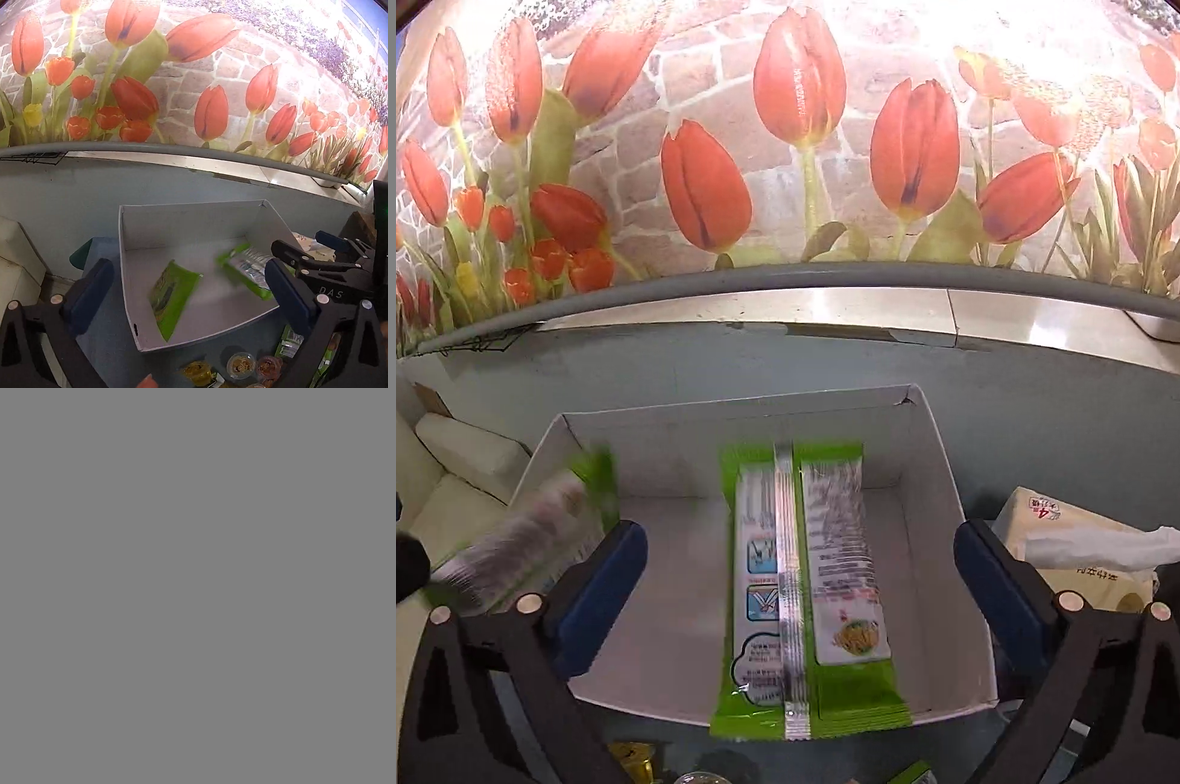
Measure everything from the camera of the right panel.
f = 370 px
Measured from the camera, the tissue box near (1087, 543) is 158 millimeters away.
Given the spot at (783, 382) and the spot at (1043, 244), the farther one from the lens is the spot at (783, 382).
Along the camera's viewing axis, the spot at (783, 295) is 342 millimeters out.
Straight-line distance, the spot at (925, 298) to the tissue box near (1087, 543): 245 millimeters.
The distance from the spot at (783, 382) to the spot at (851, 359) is 70 millimeters.
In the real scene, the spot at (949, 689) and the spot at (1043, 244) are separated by 306 millimeters, point to point.
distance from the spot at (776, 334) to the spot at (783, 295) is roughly 48 millimeters
